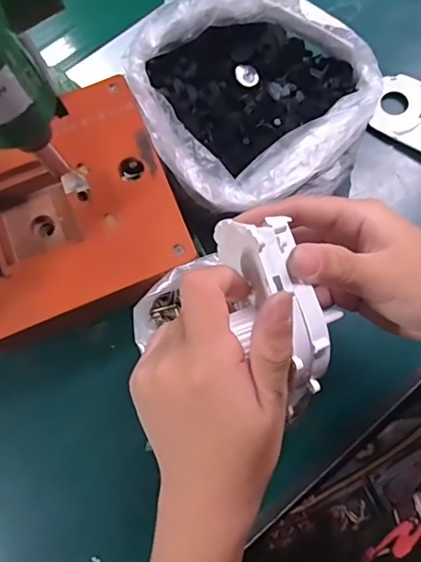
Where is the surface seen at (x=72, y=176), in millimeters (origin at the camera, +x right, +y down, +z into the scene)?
(-94, -73, 366)

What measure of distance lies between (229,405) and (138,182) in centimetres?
19.0

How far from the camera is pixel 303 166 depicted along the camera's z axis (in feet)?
1.205

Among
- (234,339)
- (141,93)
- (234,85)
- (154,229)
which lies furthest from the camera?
(234,85)

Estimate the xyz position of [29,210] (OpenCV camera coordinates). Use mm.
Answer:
(-131, -52, 390)

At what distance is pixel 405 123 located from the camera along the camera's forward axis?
40.8 cm

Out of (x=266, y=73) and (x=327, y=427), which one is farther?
(x=266, y=73)

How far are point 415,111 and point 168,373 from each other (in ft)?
1.047

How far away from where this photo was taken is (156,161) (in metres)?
0.354

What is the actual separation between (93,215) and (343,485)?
0.263 meters

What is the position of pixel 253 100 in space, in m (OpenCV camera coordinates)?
(0.037, -0.150, 0.420)

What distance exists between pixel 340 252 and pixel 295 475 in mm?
196

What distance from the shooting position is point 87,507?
14.88 inches

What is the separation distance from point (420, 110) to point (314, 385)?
0.937ft

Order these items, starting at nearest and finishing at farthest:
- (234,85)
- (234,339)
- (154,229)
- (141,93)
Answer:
(234,339) → (154,229) → (141,93) → (234,85)

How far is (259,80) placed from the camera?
1.395ft

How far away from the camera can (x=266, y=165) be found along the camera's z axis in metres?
0.370

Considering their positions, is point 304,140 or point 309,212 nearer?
point 309,212

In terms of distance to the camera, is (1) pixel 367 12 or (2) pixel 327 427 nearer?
(2) pixel 327 427

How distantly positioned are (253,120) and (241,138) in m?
0.022

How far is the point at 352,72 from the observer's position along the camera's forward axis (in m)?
0.410

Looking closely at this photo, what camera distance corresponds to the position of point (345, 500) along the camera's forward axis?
13.93 inches

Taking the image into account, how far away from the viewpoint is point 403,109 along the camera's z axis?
0.412 meters
